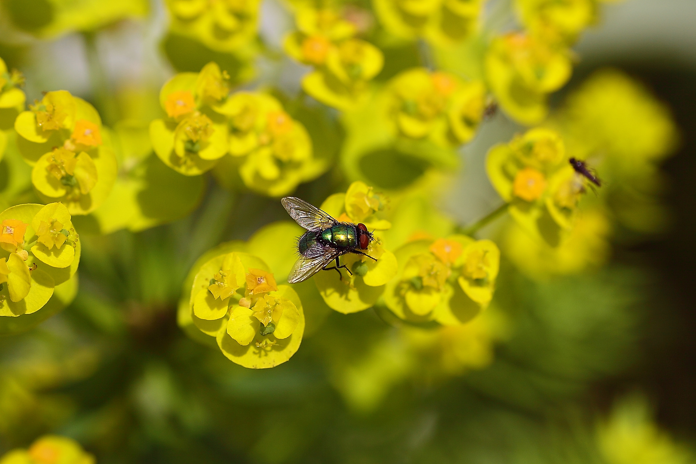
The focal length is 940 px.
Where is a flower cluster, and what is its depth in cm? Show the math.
Position in the image: (232, 135)
Edges: (161, 103), (321, 172)
Size in the image = sqrt((321 - 161)^2 + (172 - 103)^2) = 174 px
True size: about 1.8 cm
Distance from the camera = focal length * true size / size in the image = 940 * 1.8 / 174 = 9.7 cm
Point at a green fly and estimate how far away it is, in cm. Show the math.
Position in the image: (323, 240)
Edges: (280, 202), (376, 260)
Size in the image = sqrt((376 - 280)^2 + (260 - 202)^2) = 112 px
True size: about 1.1 cm
Distance from the camera = focal length * true size / size in the image = 940 * 1.1 / 112 = 9.2 cm
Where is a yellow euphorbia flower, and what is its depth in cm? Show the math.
Position in the image: (67, 151)
Edges: (44, 96), (93, 210)
Size in the image = sqrt((93 - 44)^2 + (210 - 96)^2) = 124 px
True size: about 1.2 cm
Distance from the camera = focal length * true size / size in the image = 940 * 1.2 / 124 = 9.1 cm
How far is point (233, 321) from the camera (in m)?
0.088
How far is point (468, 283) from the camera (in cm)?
9.6
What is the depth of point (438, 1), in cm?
11.4
